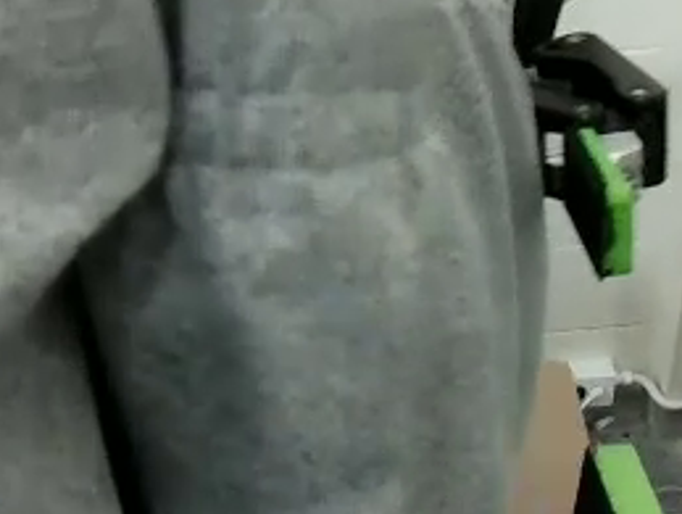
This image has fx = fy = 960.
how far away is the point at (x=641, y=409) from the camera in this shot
The depth is 6.4 ft.
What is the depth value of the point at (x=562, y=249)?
I'd estimate 5.9 ft.
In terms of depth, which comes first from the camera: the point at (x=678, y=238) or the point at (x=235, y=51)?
The point at (x=235, y=51), it seems.
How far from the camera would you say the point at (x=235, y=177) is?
The point at (x=235, y=177) sits about 0.3 ft away.
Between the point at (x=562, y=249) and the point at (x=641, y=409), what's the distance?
Straight line: 1.4 ft.
